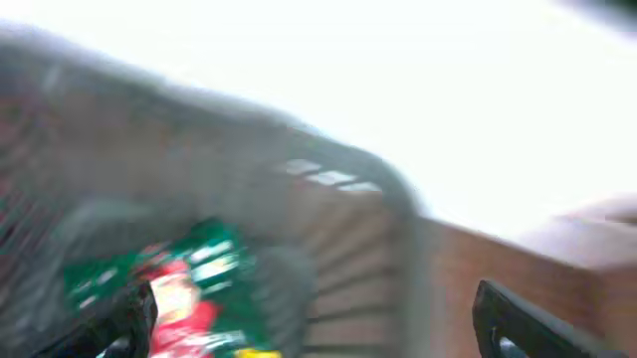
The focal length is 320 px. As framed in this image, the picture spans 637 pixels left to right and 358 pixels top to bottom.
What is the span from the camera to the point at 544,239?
2.060ft

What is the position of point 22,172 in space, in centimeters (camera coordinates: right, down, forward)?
(-43.8, -0.8, 47.7)

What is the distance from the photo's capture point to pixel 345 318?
0.509 meters

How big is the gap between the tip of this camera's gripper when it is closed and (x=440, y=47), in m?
0.335

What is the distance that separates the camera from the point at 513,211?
0.574 meters

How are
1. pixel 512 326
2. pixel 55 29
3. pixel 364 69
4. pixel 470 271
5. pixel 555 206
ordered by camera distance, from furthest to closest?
pixel 470 271 > pixel 555 206 > pixel 55 29 > pixel 364 69 > pixel 512 326

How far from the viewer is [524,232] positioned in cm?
62.4

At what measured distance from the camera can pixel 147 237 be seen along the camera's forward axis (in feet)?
1.524

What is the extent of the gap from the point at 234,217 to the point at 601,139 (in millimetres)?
524

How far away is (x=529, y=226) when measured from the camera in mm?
603

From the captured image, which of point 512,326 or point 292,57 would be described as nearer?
point 512,326

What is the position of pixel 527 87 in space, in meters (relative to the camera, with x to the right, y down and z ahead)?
(0.241, -0.103, 0.364)

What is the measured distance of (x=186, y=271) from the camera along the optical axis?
415mm

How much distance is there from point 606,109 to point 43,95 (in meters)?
0.761

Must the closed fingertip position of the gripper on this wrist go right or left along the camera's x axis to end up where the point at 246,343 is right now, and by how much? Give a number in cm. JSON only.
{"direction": "left", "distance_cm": 8.5}

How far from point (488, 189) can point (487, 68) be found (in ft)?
0.823

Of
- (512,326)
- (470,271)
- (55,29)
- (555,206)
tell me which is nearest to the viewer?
(512,326)

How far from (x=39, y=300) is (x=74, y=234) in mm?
92

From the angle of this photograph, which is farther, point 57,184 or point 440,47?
point 57,184

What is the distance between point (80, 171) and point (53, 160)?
0.138 feet

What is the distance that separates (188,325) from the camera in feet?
1.224

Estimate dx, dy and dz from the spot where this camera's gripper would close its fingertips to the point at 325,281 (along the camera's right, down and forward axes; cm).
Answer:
(1.7, 13.6, 43.3)

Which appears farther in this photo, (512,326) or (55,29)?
(55,29)

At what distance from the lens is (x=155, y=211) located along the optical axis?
492 millimetres

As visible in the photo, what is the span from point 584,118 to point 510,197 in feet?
0.624

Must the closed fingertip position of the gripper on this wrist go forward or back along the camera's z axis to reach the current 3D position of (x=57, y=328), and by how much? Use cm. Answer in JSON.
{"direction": "back", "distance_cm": 3.0}

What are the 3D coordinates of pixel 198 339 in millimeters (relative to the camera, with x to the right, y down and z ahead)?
(-135, 186, 369)
